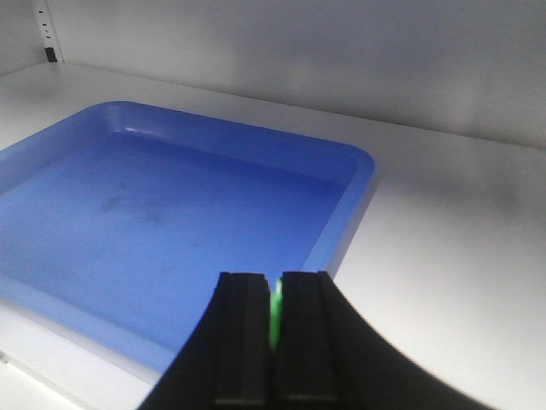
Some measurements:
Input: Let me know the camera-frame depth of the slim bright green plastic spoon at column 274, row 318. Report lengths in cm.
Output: about 9.5cm
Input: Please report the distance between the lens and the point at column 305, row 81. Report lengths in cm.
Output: about 54.1cm
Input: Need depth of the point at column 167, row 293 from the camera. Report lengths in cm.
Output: about 28.7cm
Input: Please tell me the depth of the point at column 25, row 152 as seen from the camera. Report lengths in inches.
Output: about 15.9in
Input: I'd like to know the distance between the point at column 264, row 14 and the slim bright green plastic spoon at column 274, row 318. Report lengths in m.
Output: about 0.491m
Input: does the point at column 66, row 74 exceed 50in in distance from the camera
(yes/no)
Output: no
